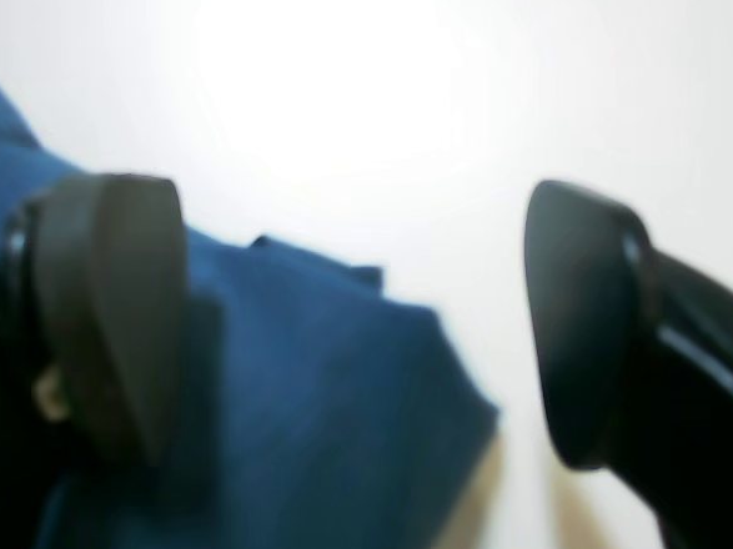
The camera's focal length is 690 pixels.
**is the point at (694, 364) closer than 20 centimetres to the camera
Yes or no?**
yes

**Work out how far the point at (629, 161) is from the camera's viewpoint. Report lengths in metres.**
~0.17 metres

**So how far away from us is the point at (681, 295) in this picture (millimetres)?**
~76 millimetres

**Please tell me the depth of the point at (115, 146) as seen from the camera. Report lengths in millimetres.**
~179 millimetres

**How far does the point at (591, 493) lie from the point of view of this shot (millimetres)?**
~154 millimetres

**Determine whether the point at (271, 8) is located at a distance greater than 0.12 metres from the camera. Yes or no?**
yes

